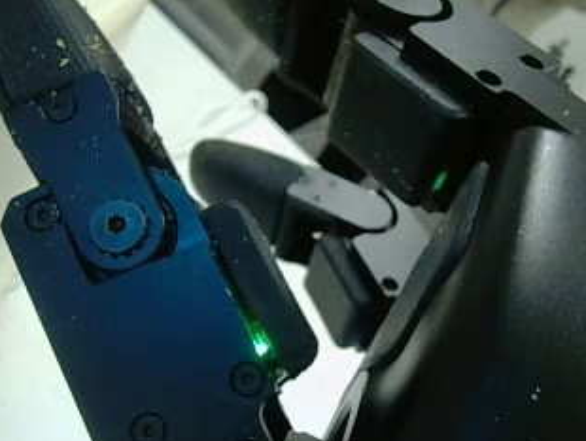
Depth-wise, point x=267, y=432 or point x=191, y=110: which comes first?
Answer: That's point x=267, y=432.
Is point x=195, y=86 set back farther from the camera than point x=184, y=284?
Answer: yep
What depth would a depth sensor at the camera report for point x=163, y=379?
Answer: Close to 0.067 m.
